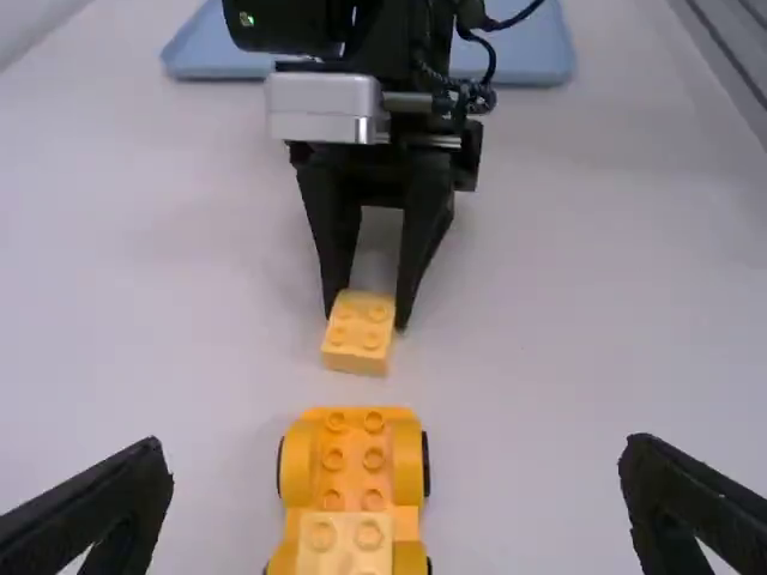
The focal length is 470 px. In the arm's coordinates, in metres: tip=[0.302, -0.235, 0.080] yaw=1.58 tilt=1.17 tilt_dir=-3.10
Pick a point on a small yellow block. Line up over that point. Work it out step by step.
Small yellow block: pixel (361, 324)
Where the gripper would land: (418, 553)
Error right in the image ~ -0.025 m
Error up in the image ~ 0.105 m
Image right, in the arm's axes = (cos(yaw), sin(yaw)) = (cos(1.58), sin(1.58)) = (-0.009, 1.000)
Image up, in the arm's axes = (-sin(yaw), cos(yaw)) = (-1.000, -0.009)
Move = error right * image right + error up * image up = -0.025 * (-0.009, 1.000) + 0.105 * (-1.000, -0.009) = (-0.105, -0.026) m
New position = tip + move = (0.302, -0.235) + (-0.105, -0.026) = (0.197, -0.261) m
Distance to move = sqrt((-0.105)**2 + (-0.026)**2) = 0.108 m
Already lined up (within 0.02 m)? 0.108 >= 0.02, so no
